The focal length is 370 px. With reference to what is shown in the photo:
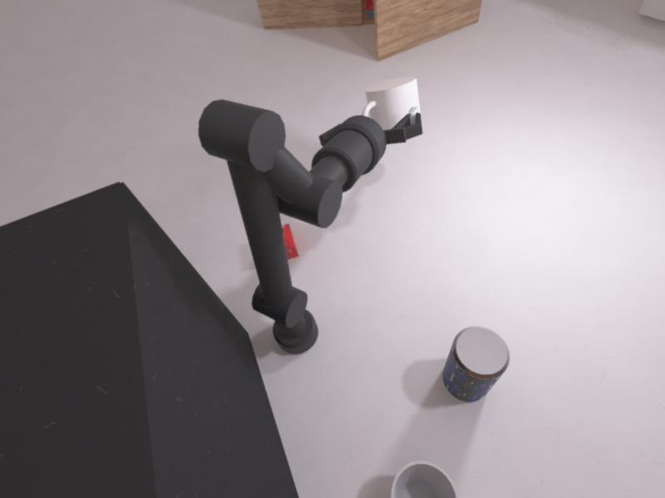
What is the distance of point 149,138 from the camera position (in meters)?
1.01

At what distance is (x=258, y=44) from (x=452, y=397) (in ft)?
4.07

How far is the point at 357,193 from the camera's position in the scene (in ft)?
2.58

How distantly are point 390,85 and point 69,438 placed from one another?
634 millimetres

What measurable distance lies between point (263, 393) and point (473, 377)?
0.30m

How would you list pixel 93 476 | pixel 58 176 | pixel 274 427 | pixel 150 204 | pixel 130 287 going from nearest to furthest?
pixel 93 476 < pixel 130 287 < pixel 274 427 < pixel 150 204 < pixel 58 176

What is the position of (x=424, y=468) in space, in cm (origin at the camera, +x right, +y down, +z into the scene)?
(10.7, 25.7, 42.8)

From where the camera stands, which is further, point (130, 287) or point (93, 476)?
point (130, 287)

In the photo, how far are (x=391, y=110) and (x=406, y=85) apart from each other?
0.148ft

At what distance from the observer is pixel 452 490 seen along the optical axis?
0.40m

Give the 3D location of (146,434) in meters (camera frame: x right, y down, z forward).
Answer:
(-0.104, 0.104, 0.206)

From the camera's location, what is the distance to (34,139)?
42.94 inches

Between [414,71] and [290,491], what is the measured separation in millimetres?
1022

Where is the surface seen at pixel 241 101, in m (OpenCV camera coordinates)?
(-0.263, -0.426, 1.058)

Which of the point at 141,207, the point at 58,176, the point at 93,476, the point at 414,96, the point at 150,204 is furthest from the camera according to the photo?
the point at 58,176

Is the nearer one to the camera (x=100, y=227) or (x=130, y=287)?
(x=130, y=287)

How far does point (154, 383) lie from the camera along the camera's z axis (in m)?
0.23

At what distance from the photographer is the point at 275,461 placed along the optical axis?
0.44 meters

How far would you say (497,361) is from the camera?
1.418 ft

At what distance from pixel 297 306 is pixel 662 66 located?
42.27 inches

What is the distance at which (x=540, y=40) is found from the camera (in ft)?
3.38

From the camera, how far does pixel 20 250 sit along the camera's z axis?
0.31 meters

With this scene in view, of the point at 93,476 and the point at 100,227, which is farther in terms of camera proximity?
the point at 100,227
